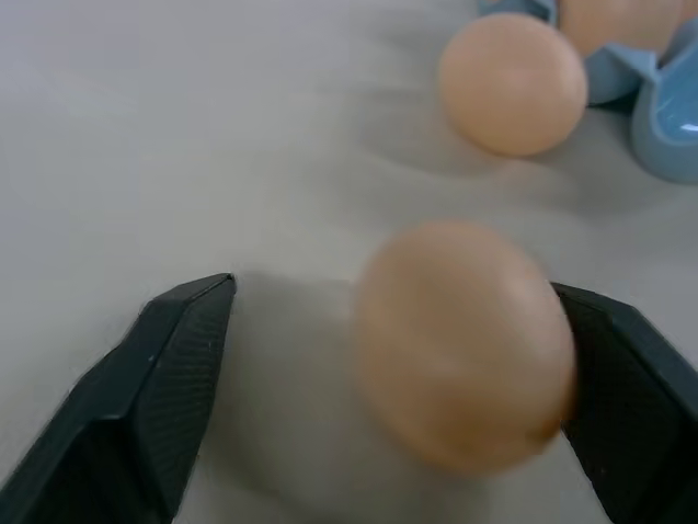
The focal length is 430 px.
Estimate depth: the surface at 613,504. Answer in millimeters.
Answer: Close to 68 mm.
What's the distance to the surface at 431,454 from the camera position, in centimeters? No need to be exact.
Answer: 7 cm.
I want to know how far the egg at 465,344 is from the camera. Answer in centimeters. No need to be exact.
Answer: I'd estimate 7 cm.
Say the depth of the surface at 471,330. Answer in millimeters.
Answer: That's 69 mm.
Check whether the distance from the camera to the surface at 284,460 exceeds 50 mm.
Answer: Yes.
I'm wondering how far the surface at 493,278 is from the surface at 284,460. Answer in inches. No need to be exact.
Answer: About 2 in.
